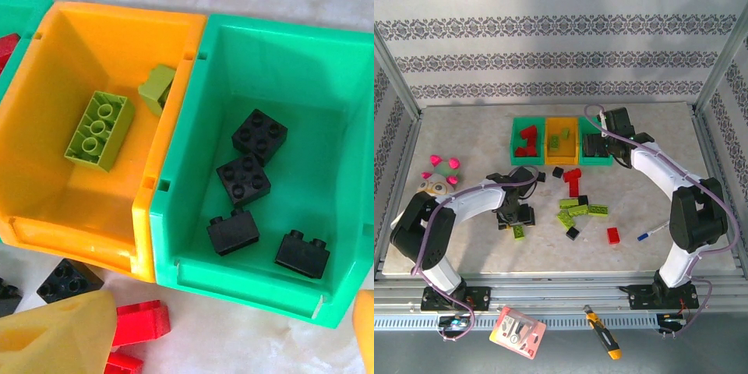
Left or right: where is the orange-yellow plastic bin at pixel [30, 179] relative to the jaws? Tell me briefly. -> Left.
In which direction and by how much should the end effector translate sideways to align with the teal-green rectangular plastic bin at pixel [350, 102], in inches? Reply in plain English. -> 3.6 inches to the right to line up with the teal-green rectangular plastic bin at pixel [350, 102].
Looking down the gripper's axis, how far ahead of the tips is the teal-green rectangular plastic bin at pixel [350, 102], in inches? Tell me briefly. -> Roughly 6.9 inches.
